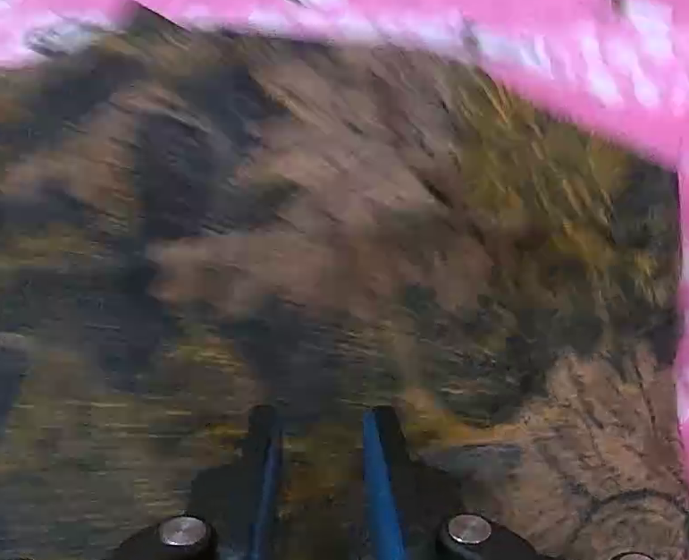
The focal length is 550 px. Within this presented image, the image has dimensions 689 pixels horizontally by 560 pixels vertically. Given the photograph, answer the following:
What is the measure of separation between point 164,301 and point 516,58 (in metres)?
0.176

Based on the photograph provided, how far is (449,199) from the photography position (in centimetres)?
14.7

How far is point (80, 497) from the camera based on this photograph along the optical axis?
118mm

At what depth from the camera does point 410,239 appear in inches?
5.63

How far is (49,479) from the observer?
120 millimetres

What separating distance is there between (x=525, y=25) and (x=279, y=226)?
18.7 centimetres

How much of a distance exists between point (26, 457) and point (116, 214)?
0.075 m

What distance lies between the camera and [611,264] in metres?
0.140

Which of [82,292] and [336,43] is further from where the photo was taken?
[336,43]

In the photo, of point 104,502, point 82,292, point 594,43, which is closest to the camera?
point 104,502

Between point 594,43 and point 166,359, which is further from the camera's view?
point 594,43

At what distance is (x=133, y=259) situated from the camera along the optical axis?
0.483 ft

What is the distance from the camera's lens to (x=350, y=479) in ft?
0.398

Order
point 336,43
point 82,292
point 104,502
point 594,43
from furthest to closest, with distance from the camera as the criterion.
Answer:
1. point 594,43
2. point 336,43
3. point 82,292
4. point 104,502

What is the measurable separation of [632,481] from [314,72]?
0.511 ft

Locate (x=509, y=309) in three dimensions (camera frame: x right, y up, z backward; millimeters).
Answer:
(41, -7, -133)

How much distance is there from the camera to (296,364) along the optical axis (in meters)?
0.133

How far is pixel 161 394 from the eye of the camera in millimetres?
131

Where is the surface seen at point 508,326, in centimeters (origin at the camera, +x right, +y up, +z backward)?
(4.1, -1.1, -13.2)

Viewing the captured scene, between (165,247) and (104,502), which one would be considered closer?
(104,502)

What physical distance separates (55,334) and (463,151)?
0.126m

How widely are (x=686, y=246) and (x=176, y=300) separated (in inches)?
6.30

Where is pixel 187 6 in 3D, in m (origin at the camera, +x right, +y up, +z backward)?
(-0.078, 0.140, -0.249)
